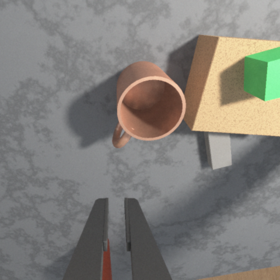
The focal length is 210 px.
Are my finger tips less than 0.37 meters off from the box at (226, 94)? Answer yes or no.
yes
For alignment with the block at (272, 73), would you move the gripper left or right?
Hmm, right.
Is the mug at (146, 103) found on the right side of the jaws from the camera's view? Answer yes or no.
yes
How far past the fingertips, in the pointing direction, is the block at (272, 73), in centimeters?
Around 11.2 centimeters to go.
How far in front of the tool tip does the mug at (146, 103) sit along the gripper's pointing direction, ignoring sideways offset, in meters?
Still 0.199 meters.
